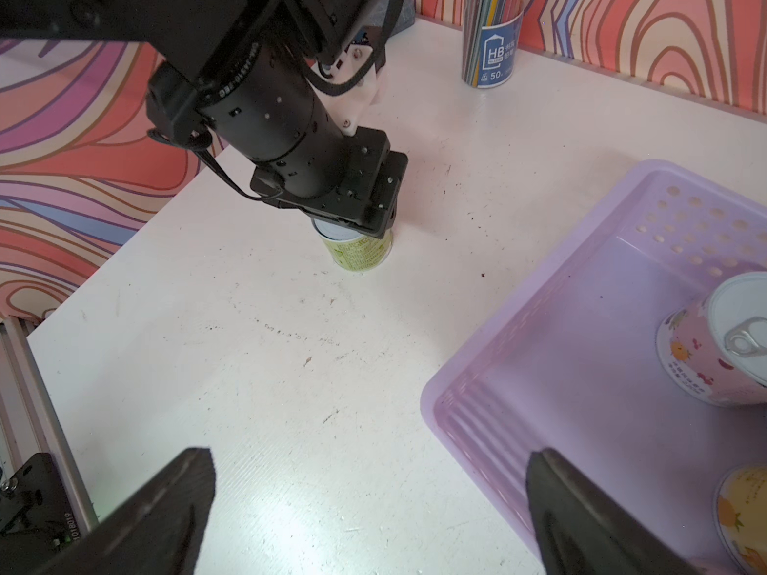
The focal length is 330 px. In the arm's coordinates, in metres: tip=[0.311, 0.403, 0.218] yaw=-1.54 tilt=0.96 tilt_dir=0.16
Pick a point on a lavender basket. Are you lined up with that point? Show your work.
Lavender basket: pixel (435, 394)
Going straight down, the gripper lands at: (423, 468)
Offset right in the image: about 0.015 m
Offset up in the image: about 0.041 m
Image right, in the arm's axes = (cos(yaw), sin(yaw)) = (cos(-1.54), sin(-1.54)) = (0.031, -1.000)
Image up, in the arm's axes = (-sin(yaw), cos(yaw)) = (1.000, 0.031)
Move = offset right * image right + offset up * image up = 0.015 * (0.031, -1.000) + 0.041 * (1.000, 0.031) = (0.041, -0.014) m
Goal = tip + move = (0.311, 0.403) + (0.041, -0.014) = (0.352, 0.389) m
Distance to move = sqrt(0.041^2 + (-0.014)^2) = 0.043 m
Lined up (within 0.02 m)? 0.043 >= 0.02, so no
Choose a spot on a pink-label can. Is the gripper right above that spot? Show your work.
Pink-label can: pixel (759, 339)
Going straight down, the gripper lands at: (423, 468)
Offset right in the image: about 0.223 m
Offset up in the image: about 0.069 m
Image right, in the arm's axes = (cos(yaw), sin(yaw)) = (cos(-1.54), sin(-1.54)) = (0.031, -1.000)
Image up, in the arm's axes = (-sin(yaw), cos(yaw)) = (1.000, 0.031)
Move = offset right * image right + offset up * image up = 0.223 * (0.031, -1.000) + 0.069 * (1.000, 0.031) = (0.076, -0.221) m
Goal = tip + move = (0.311, 0.403) + (0.076, -0.221) = (0.387, 0.182) m
Distance to move = sqrt(0.076^2 + (-0.221)^2) = 0.234 m
Lined up (within 0.02 m)? 0.234 >= 0.02, so no
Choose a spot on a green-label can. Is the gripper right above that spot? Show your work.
Green-label can: pixel (361, 253)
Going straight down, the gripper lands at: (423, 468)
Offset right in the image: about -0.049 m
Offset up in the image: about 0.179 m
Image right, in the arm's axes = (cos(yaw), sin(yaw)) = (cos(-1.54), sin(-1.54)) = (0.031, -1.000)
Image up, in the arm's axes = (-sin(yaw), cos(yaw)) = (1.000, 0.031)
Move = offset right * image right + offset up * image up = -0.049 * (0.031, -1.000) + 0.179 * (1.000, 0.031) = (0.177, 0.055) m
Goal = tip + move = (0.311, 0.403) + (0.177, 0.055) = (0.488, 0.458) m
Distance to move = sqrt(0.177^2 + 0.055^2) = 0.185 m
Lined up (within 0.02 m)? 0.185 >= 0.02, so no
